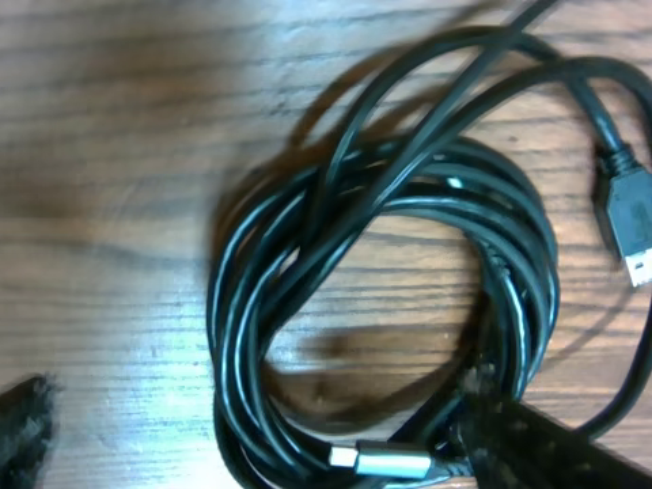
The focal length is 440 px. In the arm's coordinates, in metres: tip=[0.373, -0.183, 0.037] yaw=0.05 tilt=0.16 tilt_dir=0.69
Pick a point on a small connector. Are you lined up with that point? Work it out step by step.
Small connector: at (633, 208)
Spot straight below the gripper: (245, 331)
Offset right in the picture ≈ 0.121 m
Offset up in the picture ≈ 0.030 m
Picture right, in the arm's axes = (cos(yaw), sin(yaw)) = (cos(0.05), sin(0.05)) = (0.999, 0.050)
Picture up, in the arm's axes = (-sin(yaw), cos(yaw)) = (-0.050, 0.999)
Move = offset right × picture right + offset up × picture up = 0.121 × (0.999, 0.050) + 0.030 × (-0.050, 0.999) = (0.119, 0.036) m
Target = tip + move = (0.373, -0.183) + (0.119, 0.036) = (0.492, -0.147) m
Length of the move = √(0.119² + 0.036²) = 0.124 m
Lined up (within 0.02 m)? 0.124 ≥ 0.02, so no
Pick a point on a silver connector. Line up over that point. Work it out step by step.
Silver connector: at (379, 459)
Spot straight below the gripper: (245, 331)
Offset right in the picture ≈ 0.040 m
Offset up in the picture ≈ -0.044 m
Picture right, in the arm's axes = (cos(yaw), sin(yaw)) = (cos(0.05), sin(0.05)) = (0.999, 0.050)
Picture up, in the arm's axes = (-sin(yaw), cos(yaw)) = (-0.050, 0.999)
Move = offset right × picture right + offset up × picture up = 0.040 × (0.999, 0.050) + (-0.044) × (-0.050, 0.999) = (0.042, -0.042) m
Target = tip + move = (0.373, -0.183) + (0.042, -0.042) = (0.415, -0.225) m
Length of the move = √(0.042² + (-0.042)²) = 0.059 m
Lined up to begin with (within 0.02 m)? 0.059 ≥ 0.02, so no
